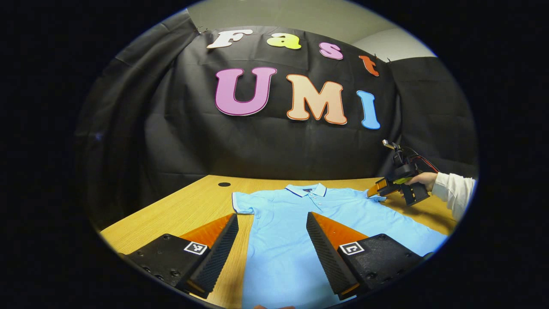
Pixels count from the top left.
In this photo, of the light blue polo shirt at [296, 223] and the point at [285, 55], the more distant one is the point at [285, 55].
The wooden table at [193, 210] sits 29 cm from the camera.
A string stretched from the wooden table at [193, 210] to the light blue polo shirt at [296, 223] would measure 26 cm.
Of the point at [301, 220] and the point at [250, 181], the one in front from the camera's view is the point at [301, 220].
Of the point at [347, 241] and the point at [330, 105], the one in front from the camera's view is the point at [347, 241].
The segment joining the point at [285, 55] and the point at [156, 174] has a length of 111 cm.
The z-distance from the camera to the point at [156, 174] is 61 cm.
